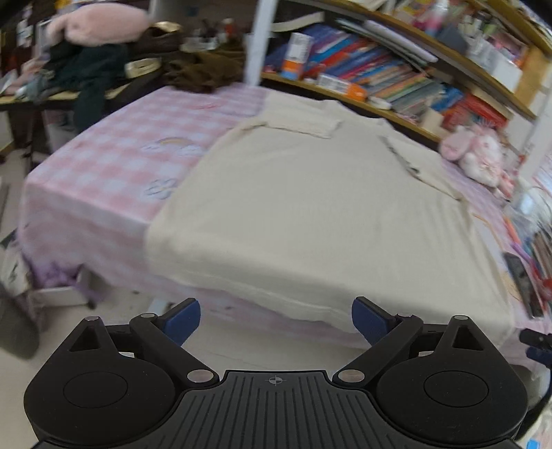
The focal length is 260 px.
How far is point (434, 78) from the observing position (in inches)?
23.60

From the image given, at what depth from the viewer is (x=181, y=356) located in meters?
0.07

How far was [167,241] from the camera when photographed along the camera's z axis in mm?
241

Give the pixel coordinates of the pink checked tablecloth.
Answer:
[114, 162]

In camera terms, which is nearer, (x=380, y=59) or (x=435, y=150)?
(x=380, y=59)

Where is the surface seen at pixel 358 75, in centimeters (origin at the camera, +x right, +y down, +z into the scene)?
(24.7, -49.4, 64.5)

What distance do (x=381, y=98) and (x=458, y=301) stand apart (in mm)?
671

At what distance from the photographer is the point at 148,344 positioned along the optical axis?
7.2cm

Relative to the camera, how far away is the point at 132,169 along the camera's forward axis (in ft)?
0.96

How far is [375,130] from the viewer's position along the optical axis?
1.969 feet

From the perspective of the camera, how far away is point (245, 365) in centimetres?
83.4

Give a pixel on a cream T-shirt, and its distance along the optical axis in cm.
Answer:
[310, 214], 30.4 cm

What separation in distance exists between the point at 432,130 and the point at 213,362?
41.99 inches

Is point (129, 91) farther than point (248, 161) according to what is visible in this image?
Yes

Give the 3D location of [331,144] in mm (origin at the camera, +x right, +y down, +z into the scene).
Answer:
(103, -178, 459)

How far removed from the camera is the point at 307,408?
4.9 centimetres

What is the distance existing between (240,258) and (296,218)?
0.278ft

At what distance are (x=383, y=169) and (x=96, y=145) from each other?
500mm

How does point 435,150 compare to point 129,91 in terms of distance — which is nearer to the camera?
point 129,91
